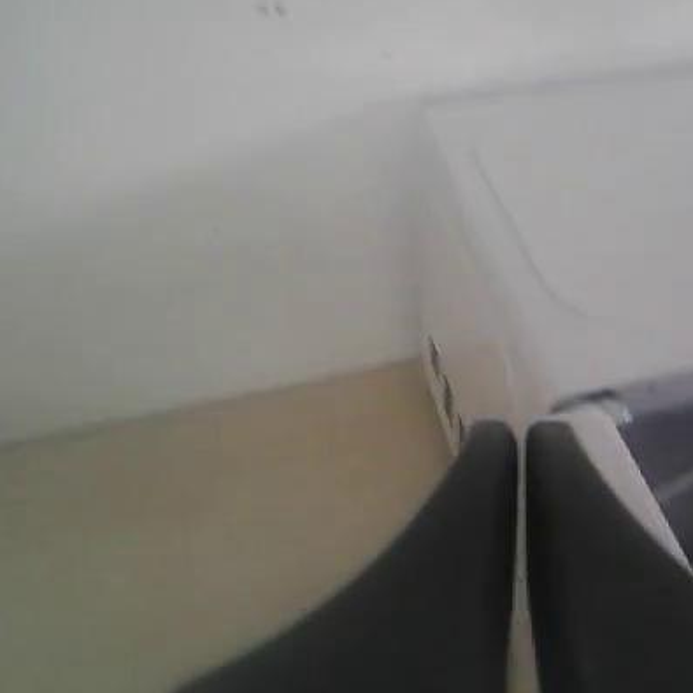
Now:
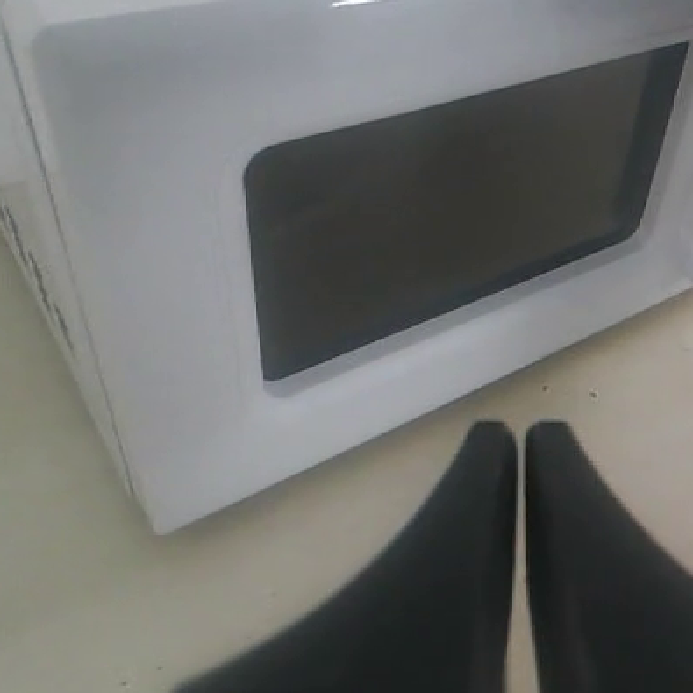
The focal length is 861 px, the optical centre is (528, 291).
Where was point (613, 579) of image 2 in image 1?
on the gripper
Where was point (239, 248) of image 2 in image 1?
hidden
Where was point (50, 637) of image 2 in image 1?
out of view
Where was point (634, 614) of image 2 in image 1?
on the gripper
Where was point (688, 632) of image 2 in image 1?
on the gripper
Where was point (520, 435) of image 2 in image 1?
on the gripper
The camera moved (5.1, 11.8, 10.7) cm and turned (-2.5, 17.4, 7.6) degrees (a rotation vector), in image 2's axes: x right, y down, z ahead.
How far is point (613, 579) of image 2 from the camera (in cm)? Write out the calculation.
Match in image 1: it moves with the camera, so can't triangulate
Depth by eye ~ 7.4 cm
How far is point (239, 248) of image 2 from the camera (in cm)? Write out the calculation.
Match in image 1: hidden, so can't triangulate
Depth by eye ~ 30.5 cm
